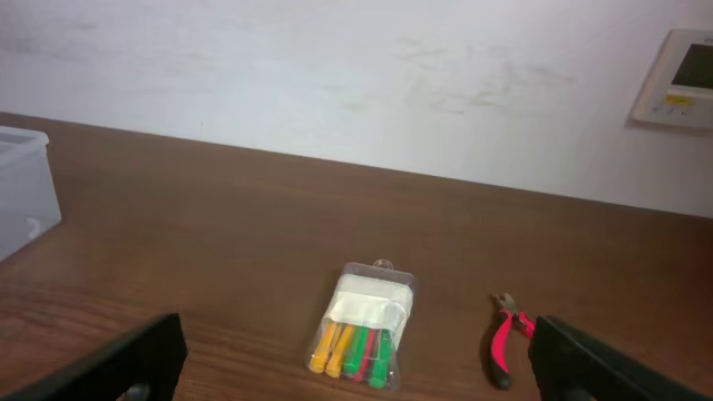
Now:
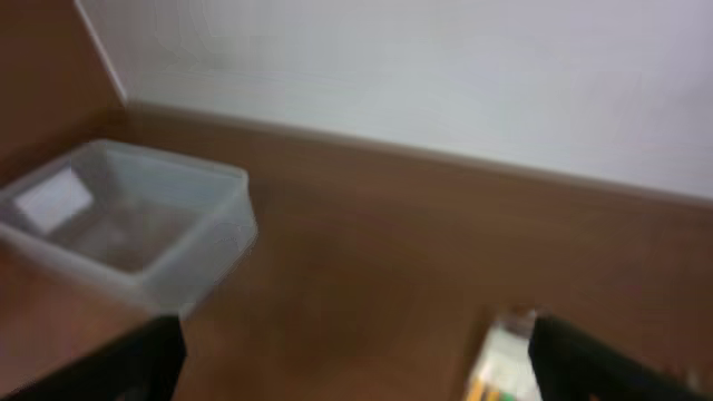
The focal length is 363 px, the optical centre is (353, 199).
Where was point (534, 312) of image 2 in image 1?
[381, 267]
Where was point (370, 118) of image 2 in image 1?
[216, 117]
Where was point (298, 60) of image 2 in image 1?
[132, 49]
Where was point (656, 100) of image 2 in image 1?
[459, 99]
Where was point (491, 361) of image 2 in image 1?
[342, 298]
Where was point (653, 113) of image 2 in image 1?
[458, 109]
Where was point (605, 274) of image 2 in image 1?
[438, 235]
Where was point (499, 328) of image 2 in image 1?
[349, 273]
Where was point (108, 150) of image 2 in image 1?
out of view
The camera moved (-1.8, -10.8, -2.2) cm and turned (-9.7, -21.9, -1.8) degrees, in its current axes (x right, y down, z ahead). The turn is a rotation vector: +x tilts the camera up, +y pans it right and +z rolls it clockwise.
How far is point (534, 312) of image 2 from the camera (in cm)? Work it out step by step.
Same point in image 1: (381, 267)
Lens distortion: small
Corrected for the turn = (381, 267) rotated by (9.7, 21.9, 1.8) degrees = (529, 211)
Parallax in y = 211 - 312 = -101 px
Pixels from centre = 211 - 199 = 12 px
Depth = (focal length · move down - pixels from centre · move ahead) / parallax = (363 · (-10.8) - 12 · (-2.2)) / (-101) = (-3920.4 - (-26.4)) / (-101) = -3894 / (-101) = 38.6 cm
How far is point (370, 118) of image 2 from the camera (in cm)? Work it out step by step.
Same point in image 1: (216, 117)
Lens distortion: small
Corrected for the turn = (216, 117) rotated by (9.7, 21.9, 1.8) degrees = (361, 54)
Parallax in y = 54 - 118 = -64 px
Pixels from centre = 54 - 199 = -145 px
Depth = (focal length · move down - pixels from centre · move ahead) / parallax = (363 · (-10.8) - (-145) · (-2.2)) / (-64) = (-3920.4 - 319) / (-64) = -4239.4 / (-64) = 66.2 cm
